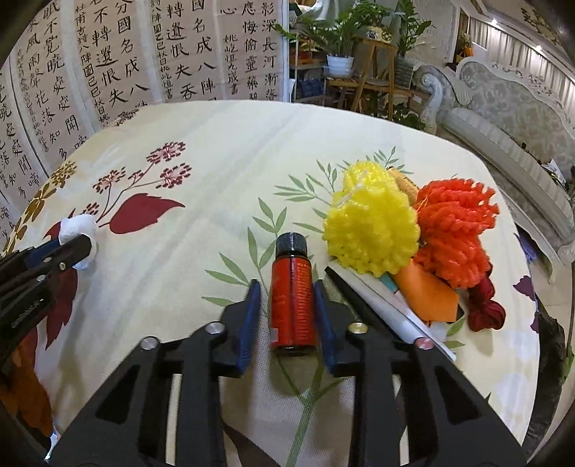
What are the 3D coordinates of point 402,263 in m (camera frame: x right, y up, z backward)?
(0.060, -0.016, -0.106)

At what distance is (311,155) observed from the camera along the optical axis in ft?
0.73

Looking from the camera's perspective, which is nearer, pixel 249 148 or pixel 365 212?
pixel 365 212

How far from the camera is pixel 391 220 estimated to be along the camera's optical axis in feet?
0.31

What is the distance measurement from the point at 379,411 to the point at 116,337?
0.15 meters

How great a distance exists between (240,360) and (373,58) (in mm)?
1552

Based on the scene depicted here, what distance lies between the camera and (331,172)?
0.674 ft

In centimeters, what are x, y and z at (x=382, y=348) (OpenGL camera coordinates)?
(3.3, -4.0, -6.4)

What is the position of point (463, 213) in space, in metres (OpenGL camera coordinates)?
(0.087, 0.009, -0.084)

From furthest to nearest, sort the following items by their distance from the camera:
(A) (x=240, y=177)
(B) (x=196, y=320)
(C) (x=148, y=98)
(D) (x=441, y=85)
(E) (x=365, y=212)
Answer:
(D) (x=441, y=85) > (C) (x=148, y=98) > (A) (x=240, y=177) > (B) (x=196, y=320) > (E) (x=365, y=212)

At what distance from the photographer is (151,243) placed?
152mm

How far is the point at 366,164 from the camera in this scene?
133mm

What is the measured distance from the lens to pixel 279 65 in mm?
861

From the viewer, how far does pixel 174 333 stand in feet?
0.36

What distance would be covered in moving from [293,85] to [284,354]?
1208 mm

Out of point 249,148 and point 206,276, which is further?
point 249,148

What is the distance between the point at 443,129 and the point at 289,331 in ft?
5.59

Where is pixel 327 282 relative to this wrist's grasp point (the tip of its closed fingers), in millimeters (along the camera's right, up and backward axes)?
(24, 5, -5)

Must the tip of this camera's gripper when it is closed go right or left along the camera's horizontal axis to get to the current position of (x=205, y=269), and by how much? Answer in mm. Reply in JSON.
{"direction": "left", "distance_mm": 57}

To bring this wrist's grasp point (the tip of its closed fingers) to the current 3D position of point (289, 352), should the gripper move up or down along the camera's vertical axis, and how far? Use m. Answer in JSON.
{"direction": "down", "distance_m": 0.025}

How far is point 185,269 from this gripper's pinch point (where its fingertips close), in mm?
73

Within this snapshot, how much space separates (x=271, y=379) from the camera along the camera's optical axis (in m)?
0.10

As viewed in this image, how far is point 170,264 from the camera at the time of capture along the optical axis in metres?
0.14

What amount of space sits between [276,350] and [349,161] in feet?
0.63

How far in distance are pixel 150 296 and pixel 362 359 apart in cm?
13.4

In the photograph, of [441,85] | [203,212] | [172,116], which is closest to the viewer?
[203,212]

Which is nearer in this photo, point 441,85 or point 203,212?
point 203,212
